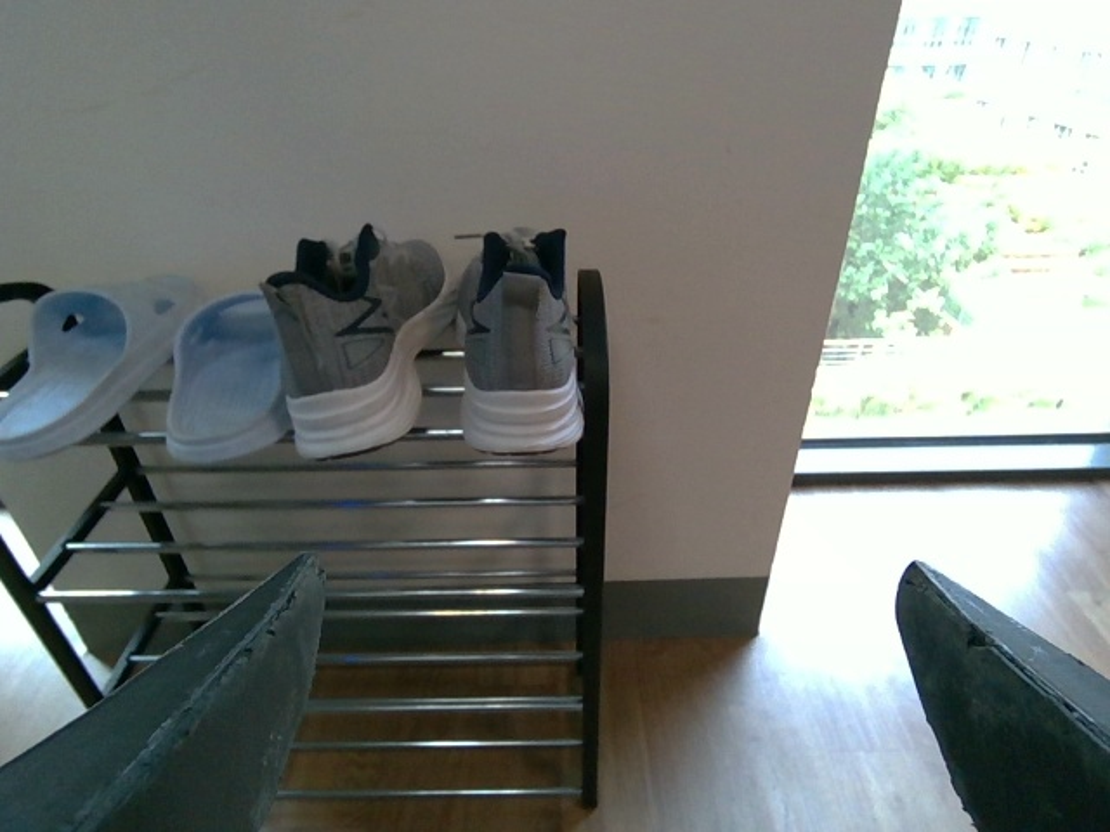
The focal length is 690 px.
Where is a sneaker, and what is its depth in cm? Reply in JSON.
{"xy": [522, 403], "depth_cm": 42.4}
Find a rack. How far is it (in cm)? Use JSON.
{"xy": [514, 659], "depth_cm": 86.2}
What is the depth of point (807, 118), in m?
0.52
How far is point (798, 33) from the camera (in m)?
0.48
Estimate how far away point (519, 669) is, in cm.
91.4
